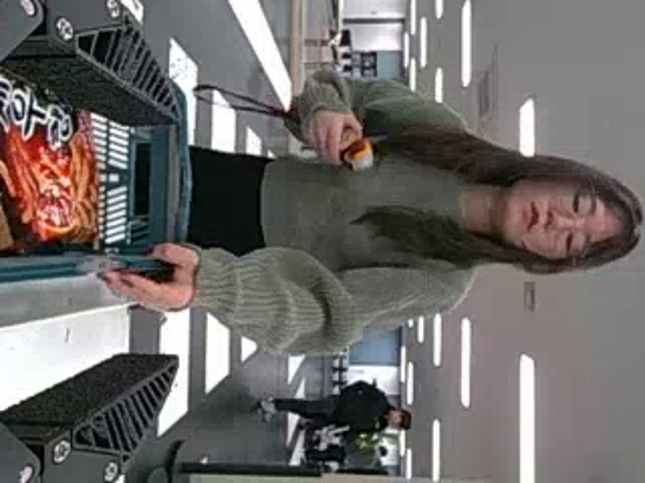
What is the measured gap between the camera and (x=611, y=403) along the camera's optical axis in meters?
2.682

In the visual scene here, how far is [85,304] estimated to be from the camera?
1.894ft

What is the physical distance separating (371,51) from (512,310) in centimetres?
1051.7

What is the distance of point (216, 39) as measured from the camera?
326.7 cm

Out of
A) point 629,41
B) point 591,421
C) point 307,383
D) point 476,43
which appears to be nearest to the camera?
point 629,41

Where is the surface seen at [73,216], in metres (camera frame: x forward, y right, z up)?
(0.446, -0.249, 0.025)

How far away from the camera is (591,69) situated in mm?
3025

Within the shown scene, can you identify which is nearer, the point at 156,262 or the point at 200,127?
the point at 156,262

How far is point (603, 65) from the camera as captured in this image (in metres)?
2.868

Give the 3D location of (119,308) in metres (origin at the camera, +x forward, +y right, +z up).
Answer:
(0.675, -0.307, -0.103)

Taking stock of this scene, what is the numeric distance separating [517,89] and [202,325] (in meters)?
3.922

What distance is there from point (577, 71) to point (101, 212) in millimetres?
3739

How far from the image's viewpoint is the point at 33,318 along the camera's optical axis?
1.553 ft

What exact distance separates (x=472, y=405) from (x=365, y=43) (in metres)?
10.700

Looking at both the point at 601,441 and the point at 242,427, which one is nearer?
the point at 601,441

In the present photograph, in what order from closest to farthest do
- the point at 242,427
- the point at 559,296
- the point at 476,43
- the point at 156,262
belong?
the point at 156,262, the point at 559,296, the point at 242,427, the point at 476,43

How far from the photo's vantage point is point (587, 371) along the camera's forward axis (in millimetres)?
2977

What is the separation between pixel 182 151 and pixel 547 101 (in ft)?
13.387

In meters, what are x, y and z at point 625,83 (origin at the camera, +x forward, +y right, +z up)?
(2.621, 1.887, 0.986)

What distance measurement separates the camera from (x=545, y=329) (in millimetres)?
3680

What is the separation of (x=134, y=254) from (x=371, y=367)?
13.732 meters

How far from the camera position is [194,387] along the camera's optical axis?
2976mm

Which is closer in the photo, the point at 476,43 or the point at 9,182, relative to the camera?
the point at 9,182
